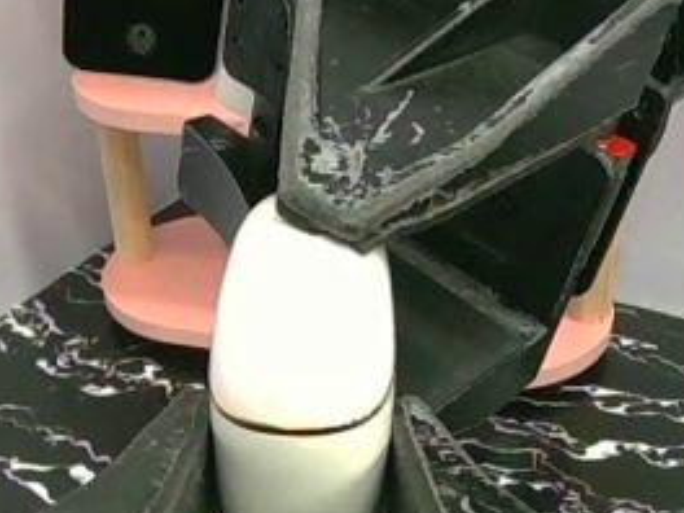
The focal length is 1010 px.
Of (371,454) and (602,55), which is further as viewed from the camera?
(602,55)

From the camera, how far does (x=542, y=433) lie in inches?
26.28

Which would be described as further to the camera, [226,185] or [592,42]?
[226,185]

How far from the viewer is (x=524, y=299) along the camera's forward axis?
0.204m

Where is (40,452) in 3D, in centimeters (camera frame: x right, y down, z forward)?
(-20.1, 13.0, 66.2)

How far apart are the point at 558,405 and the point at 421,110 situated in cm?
57.4

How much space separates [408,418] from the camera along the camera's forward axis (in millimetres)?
133

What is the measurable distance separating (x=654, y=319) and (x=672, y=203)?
99 millimetres

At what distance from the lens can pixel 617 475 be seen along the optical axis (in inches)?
24.84

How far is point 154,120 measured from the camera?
0.670m

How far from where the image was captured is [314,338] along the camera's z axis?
118mm

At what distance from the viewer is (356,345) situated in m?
0.120

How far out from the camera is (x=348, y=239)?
0.420ft

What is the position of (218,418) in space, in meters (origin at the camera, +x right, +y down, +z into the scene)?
(-0.015, 0.020, 0.121)

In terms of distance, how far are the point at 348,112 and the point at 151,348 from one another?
643 millimetres

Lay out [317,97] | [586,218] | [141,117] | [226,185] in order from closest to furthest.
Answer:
[317,97] → [586,218] → [226,185] → [141,117]

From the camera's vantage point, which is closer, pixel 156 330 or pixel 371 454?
pixel 371 454

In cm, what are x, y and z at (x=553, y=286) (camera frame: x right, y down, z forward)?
(4.1, 0.6, 20.0)

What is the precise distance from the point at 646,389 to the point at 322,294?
0.630m

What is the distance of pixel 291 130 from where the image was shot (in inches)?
5.50

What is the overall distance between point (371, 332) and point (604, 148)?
8.5 centimetres

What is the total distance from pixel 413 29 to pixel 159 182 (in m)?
0.827

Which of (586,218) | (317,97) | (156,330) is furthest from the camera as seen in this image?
(156,330)
